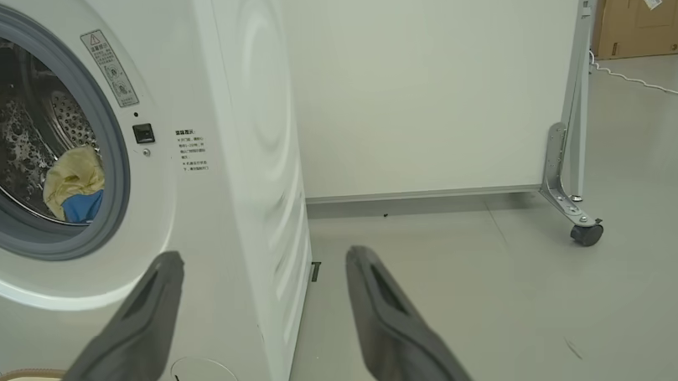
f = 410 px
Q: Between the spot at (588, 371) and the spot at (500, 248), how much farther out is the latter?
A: 0.324 m.
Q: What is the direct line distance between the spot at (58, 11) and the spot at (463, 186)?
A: 0.984 m.
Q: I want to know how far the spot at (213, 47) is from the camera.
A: 0.393 m.
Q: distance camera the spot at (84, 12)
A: 0.369 m.
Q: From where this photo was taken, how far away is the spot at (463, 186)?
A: 1.142 m.
